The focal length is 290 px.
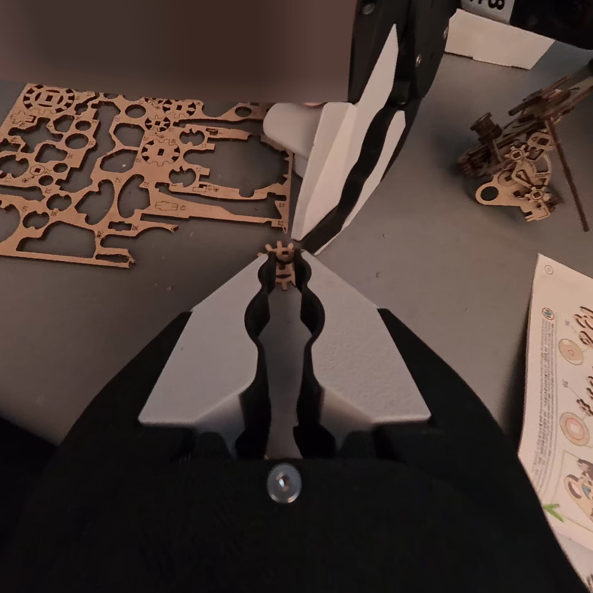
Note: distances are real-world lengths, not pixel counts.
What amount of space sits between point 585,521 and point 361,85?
0.732 ft

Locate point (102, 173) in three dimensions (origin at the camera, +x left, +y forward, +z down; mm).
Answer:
(118, 170, -76)

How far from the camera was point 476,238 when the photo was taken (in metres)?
0.198

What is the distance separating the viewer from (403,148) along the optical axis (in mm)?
216

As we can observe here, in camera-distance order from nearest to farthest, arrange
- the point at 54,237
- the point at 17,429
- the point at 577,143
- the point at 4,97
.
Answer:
the point at 17,429 < the point at 54,237 < the point at 4,97 < the point at 577,143

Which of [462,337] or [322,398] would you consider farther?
[462,337]

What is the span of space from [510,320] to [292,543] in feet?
0.625

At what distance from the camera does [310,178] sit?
0.135 m

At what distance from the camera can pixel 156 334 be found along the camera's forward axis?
0.494ft

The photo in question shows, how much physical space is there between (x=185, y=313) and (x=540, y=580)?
0.093 metres

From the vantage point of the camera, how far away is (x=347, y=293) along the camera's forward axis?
0.341ft

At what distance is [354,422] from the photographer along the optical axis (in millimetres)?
68

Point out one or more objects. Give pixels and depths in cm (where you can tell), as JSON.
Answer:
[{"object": "part-built model", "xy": [513, 165], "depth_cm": 18.3}, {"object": "booklet", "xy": [580, 383], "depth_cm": 16.9}, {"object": "punched-out sheet", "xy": [54, 176], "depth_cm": 16.5}, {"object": "gear", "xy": [283, 267]}]

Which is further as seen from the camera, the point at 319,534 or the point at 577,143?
the point at 577,143

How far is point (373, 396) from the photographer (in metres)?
0.071

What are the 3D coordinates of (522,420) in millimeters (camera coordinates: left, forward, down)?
(-116, 157, 62)

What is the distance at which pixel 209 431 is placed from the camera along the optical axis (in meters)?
0.065

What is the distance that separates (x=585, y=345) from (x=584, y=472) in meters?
0.072
